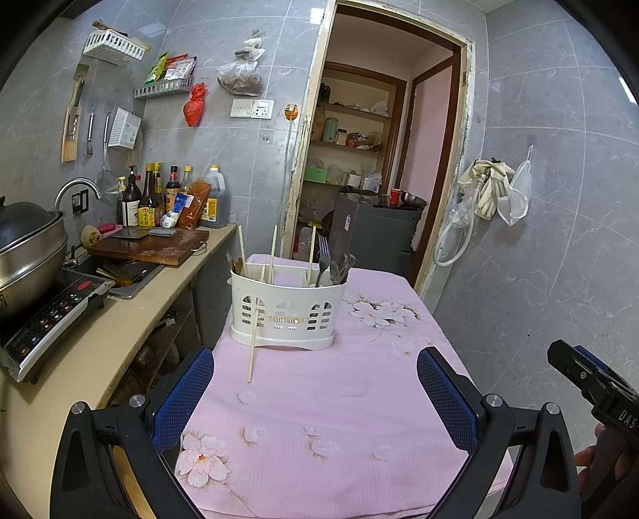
the surface at (197, 303) or the surface at (243, 425) nearer to camera
a. the surface at (197, 303)
b. the surface at (243, 425)
b
Which one's nearer, the surface at (445, 246) or the surface at (451, 392)?
a. the surface at (445, 246)
b. the surface at (451, 392)
b
If you measured from the camera, would the surface at (517, 332) or the surface at (485, 214) be closer?
a. the surface at (517, 332)
b. the surface at (485, 214)
a
Checking: how far is the surface at (322, 291) from my camera right now?
a. 1.521 meters
b. 0.373 meters
c. 0.753 meters
b
Straight-line distance, the surface at (322, 291) to the surface at (517, 332)?
a. 0.131 meters
b. 0.789 meters
c. 0.238 meters
d. 0.434 meters
b
